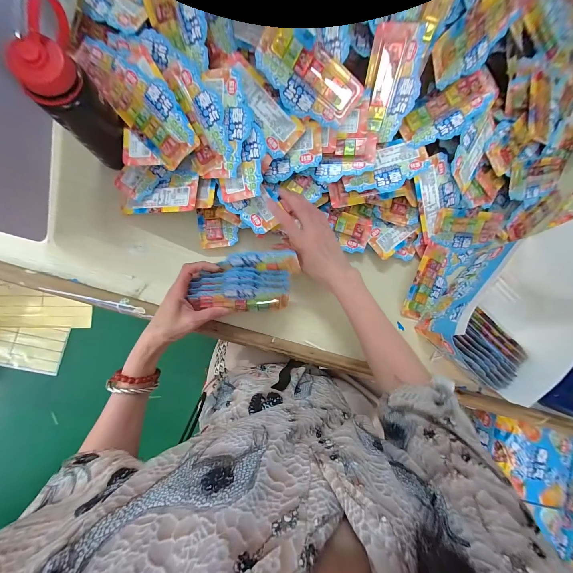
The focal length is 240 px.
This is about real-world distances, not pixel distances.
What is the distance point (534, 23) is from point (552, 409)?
2.366ft

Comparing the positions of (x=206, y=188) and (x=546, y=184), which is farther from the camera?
(x=546, y=184)

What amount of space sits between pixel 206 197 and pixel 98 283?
0.232m

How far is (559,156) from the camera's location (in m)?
0.475

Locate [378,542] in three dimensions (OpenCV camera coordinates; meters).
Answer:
(0.056, 0.155, 0.146)

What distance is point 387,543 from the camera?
145 millimetres

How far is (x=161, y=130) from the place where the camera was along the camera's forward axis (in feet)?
1.094

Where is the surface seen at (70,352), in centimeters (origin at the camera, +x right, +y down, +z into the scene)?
(-87.4, 26.8, 97.2)

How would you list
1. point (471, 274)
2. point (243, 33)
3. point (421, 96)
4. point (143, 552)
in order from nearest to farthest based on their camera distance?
1. point (143, 552)
2. point (243, 33)
3. point (421, 96)
4. point (471, 274)

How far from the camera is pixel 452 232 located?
449 mm

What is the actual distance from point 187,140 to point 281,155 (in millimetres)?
137

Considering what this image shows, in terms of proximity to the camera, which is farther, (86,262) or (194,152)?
(86,262)

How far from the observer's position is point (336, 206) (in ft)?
1.374

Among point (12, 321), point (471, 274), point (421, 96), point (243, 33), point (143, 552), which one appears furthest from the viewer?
point (12, 321)

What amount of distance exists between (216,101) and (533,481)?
0.903 m

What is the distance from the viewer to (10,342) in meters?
0.935

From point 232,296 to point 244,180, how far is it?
0.177m

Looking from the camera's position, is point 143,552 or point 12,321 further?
point 12,321

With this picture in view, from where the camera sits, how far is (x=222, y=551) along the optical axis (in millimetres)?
140

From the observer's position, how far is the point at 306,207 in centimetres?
34.8

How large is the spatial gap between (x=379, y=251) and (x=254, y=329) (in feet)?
0.875

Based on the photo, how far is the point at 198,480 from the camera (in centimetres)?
19.2

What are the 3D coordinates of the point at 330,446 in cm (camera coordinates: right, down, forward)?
(4.4, 15.8, 23.7)
